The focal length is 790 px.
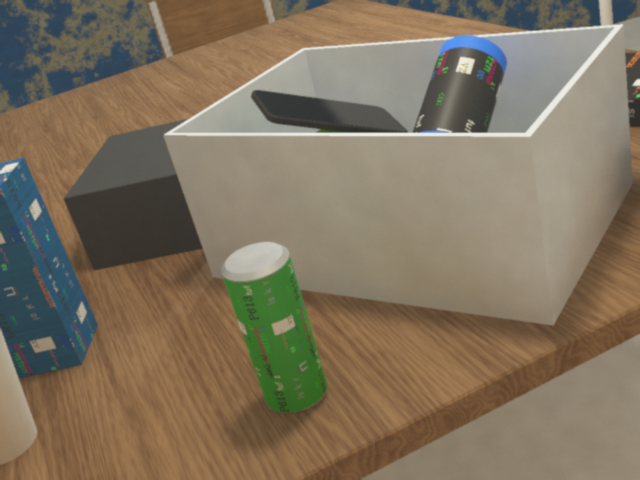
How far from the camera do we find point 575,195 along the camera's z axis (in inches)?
26.59

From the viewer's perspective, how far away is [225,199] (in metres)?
0.79

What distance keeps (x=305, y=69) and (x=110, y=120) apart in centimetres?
69.5

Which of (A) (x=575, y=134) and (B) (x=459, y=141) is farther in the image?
(A) (x=575, y=134)

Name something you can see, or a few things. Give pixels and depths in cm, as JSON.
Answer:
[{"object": "can", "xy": [275, 326], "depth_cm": 59.0}]

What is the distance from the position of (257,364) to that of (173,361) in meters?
0.15

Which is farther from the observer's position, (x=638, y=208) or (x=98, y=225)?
(x=98, y=225)

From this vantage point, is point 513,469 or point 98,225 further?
point 513,469

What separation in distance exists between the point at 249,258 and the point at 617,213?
0.40 meters

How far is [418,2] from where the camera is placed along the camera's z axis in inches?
147.27

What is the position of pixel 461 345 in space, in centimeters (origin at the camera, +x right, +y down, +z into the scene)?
(11.8, 8.8, 65.9)

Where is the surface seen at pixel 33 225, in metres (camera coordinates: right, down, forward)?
(-0.267, -0.014, 0.735)

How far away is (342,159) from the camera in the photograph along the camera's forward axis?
2.244ft

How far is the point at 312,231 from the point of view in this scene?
2.458 ft

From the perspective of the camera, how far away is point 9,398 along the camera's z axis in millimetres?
651

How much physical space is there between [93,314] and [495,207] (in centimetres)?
46.4

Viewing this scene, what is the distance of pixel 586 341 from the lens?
63.9 cm

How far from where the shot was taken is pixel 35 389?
0.76 m
